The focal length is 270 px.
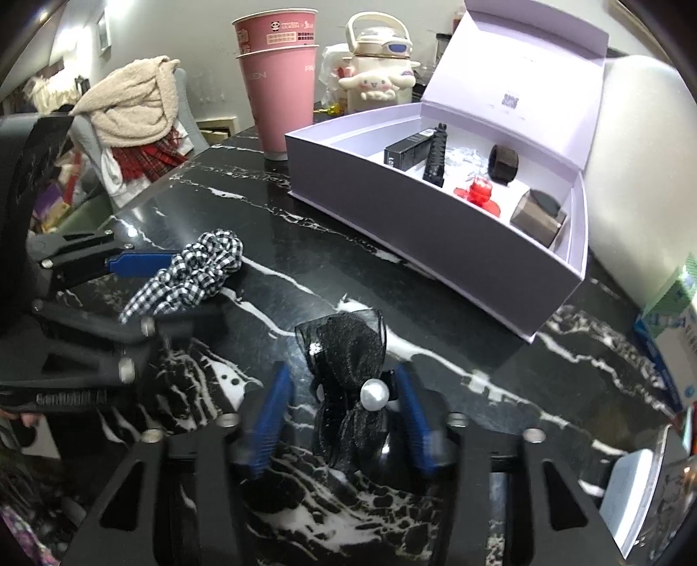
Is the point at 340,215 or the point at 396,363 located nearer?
the point at 396,363

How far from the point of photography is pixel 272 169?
0.262 meters

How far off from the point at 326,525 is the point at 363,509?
1.8 centimetres

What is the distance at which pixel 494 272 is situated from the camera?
0.429 feet

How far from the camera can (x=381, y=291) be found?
16.0 cm

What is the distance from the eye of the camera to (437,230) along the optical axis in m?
0.143

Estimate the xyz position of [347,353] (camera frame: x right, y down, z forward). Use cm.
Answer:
(0.2, 2.4, 11.1)

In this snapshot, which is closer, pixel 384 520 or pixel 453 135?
pixel 384 520

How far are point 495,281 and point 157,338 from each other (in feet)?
0.579

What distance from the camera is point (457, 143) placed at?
0.281 m

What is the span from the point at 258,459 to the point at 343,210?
16.9 cm

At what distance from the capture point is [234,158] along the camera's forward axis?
0.954ft

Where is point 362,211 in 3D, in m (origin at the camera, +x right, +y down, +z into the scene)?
(0.013, -0.059, 0.178)

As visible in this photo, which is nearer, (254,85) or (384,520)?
(384,520)

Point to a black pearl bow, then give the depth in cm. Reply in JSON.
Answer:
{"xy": [348, 370], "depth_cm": 10.8}

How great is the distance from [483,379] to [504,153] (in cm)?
24.1

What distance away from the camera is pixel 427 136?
0.836 ft

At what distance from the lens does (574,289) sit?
0.096 meters
